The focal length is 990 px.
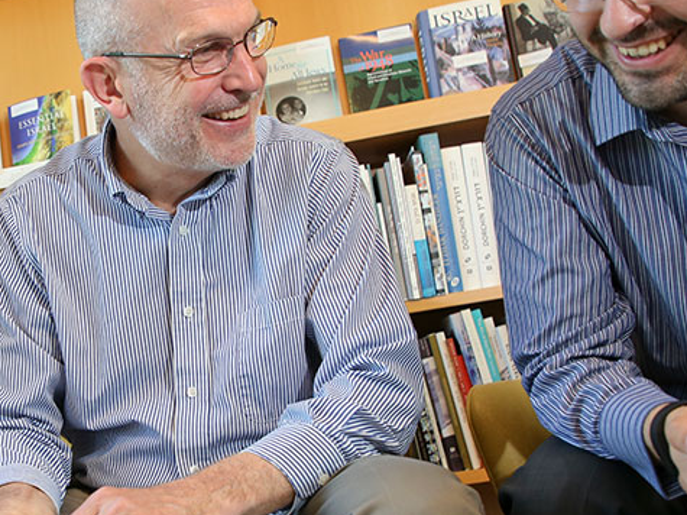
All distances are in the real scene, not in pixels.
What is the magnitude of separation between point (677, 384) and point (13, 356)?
2.94 feet

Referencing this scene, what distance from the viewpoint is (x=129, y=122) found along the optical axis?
149 cm

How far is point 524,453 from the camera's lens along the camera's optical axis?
146 cm

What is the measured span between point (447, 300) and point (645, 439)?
0.98 m

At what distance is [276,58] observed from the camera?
2201 mm

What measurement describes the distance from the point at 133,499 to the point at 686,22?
836mm

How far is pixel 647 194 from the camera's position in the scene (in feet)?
4.37

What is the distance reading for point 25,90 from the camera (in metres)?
2.42

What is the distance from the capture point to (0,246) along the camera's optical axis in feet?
4.77

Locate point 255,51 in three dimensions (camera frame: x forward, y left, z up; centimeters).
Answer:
(148, 13, 31)

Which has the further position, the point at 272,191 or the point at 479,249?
the point at 479,249

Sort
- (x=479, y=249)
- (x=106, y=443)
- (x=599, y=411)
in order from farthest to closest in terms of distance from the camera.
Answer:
(x=479, y=249) > (x=106, y=443) > (x=599, y=411)

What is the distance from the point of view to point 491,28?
2198 millimetres

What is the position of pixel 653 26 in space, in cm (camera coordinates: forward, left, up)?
(123, -36, 27)

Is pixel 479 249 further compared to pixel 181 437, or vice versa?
pixel 479 249

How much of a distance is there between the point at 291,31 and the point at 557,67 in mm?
1108

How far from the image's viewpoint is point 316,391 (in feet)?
4.42

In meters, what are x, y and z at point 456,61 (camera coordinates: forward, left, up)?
(2.18, -0.23, 0.41)

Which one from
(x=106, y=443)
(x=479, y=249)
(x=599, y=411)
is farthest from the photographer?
(x=479, y=249)

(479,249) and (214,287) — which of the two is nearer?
(214,287)

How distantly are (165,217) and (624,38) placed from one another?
0.65m

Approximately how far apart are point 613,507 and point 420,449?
89 cm

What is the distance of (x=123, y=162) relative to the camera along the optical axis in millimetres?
1531
